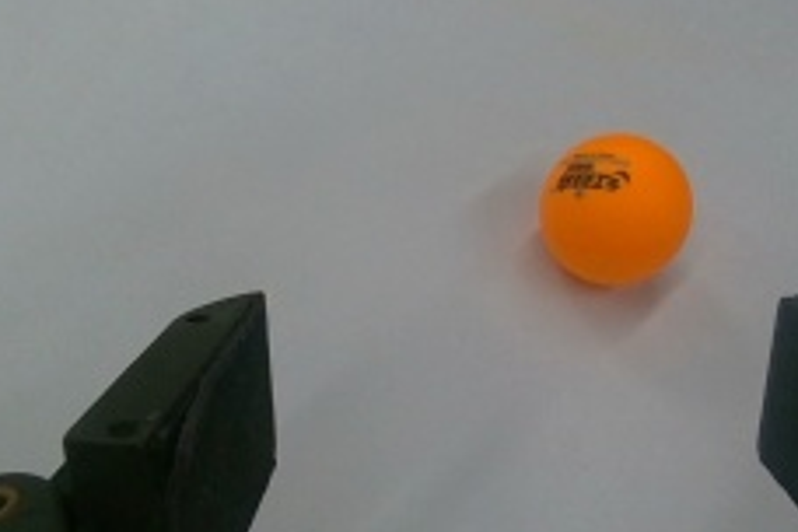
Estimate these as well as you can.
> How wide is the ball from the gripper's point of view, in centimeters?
3.8
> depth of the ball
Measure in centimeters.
18.7
